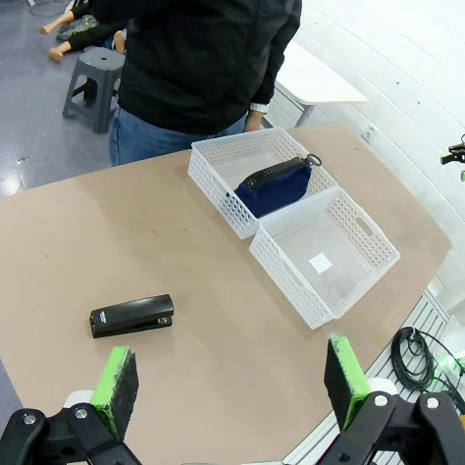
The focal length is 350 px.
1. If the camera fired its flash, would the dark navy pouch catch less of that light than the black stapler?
yes
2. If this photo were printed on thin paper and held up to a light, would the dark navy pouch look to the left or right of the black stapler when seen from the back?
left
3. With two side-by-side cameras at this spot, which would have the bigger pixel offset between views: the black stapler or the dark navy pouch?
the black stapler
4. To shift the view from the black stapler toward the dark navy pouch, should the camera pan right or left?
right
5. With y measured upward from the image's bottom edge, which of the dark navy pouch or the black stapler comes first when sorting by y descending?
the dark navy pouch
